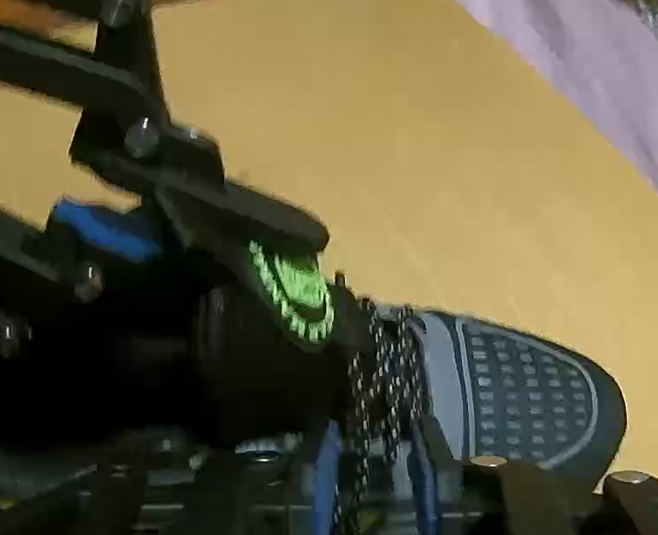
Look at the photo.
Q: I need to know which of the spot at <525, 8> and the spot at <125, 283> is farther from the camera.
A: The spot at <525, 8>
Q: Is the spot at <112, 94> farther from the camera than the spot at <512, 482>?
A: Yes
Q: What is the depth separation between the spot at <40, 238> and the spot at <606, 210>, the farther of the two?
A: 0.248 m
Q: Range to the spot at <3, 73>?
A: 0.122 m
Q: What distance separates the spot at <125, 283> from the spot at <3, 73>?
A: 0.056 m
